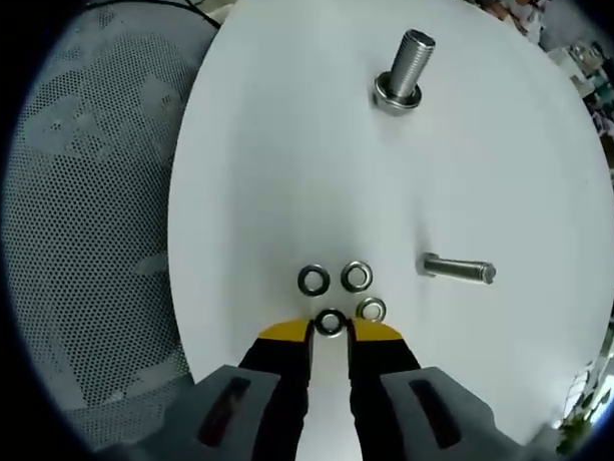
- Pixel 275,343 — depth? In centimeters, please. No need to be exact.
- 8 cm
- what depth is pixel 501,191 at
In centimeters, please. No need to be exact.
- 12 cm
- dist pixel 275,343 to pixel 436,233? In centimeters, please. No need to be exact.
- 12 cm
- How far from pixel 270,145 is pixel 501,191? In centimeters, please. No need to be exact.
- 19 cm
